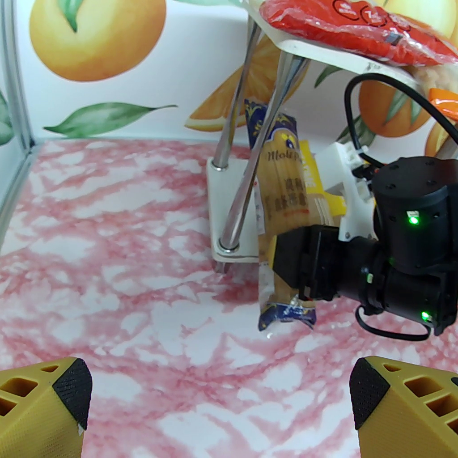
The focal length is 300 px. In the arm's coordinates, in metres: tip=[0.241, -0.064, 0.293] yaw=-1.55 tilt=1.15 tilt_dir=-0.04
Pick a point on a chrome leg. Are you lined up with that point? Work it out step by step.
Chrome leg: pixel (291, 65)
Spot straight below the gripper: (172, 414)
Gap right in the picture ~ 0.060 m
Gap up in the picture ~ 0.196 m
Picture right, in the arm's axes = (cos(yaw), sin(yaw)) = (cos(-1.55), sin(-1.55)) = (0.021, -1.000)
Picture up, in the arm's axes = (-sin(yaw), cos(yaw)) = (1.000, 0.021)
Move = gap right * picture right + gap up * picture up = 0.060 * (0.021, -1.000) + 0.196 * (1.000, 0.021) = (0.197, -0.056) m
Target = tip + move = (0.241, -0.064) + (0.197, -0.056) = (0.438, -0.120) m
Length of the move = sqrt(0.197**2 + (-0.056)**2) = 0.205 m
Lined up (within 0.02 m)? 0.205 >= 0.02, so no
